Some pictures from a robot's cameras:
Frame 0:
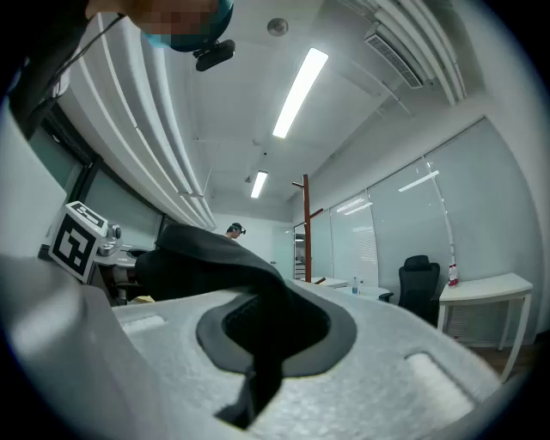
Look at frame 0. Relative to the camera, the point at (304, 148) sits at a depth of 2.64m.
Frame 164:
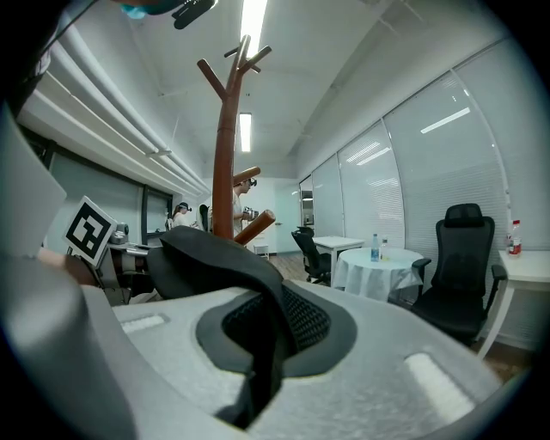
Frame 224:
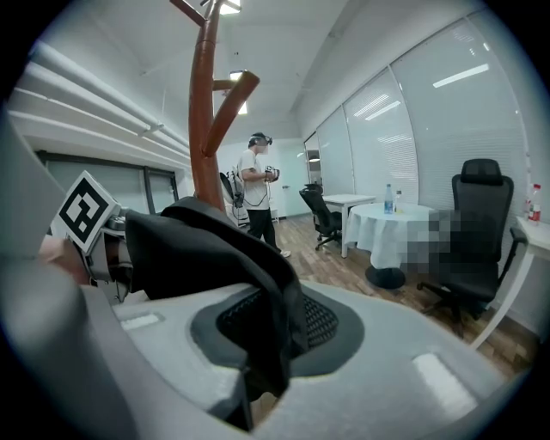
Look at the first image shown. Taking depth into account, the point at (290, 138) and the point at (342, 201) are 1.74m apart.
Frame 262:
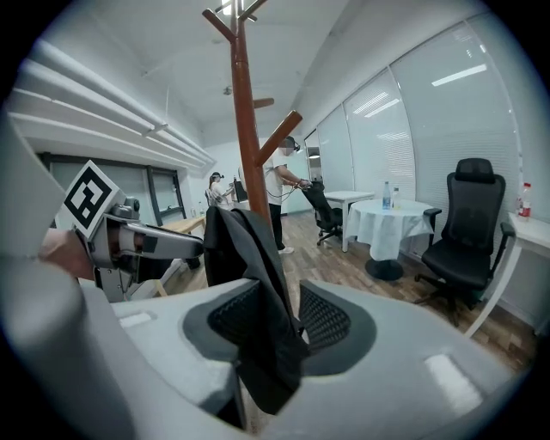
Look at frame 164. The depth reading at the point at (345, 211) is 2.16m.
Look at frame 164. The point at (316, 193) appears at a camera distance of 3.15m.
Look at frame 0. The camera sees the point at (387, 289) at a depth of 1.46m.
